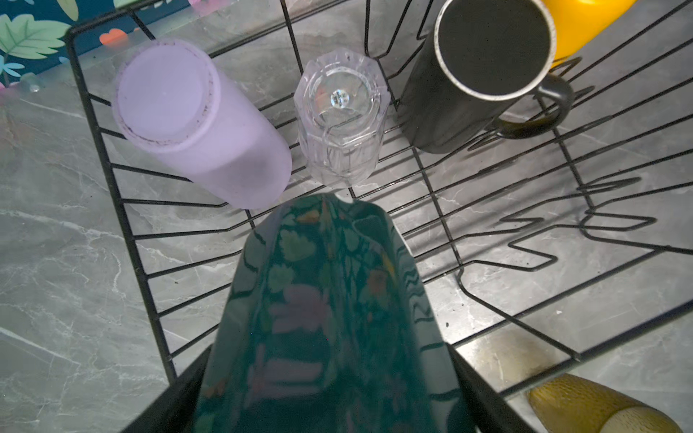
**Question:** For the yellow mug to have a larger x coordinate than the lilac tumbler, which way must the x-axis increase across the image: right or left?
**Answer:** right

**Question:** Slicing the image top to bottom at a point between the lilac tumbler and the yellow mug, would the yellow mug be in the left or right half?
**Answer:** right

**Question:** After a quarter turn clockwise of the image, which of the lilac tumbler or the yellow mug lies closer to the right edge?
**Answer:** the yellow mug

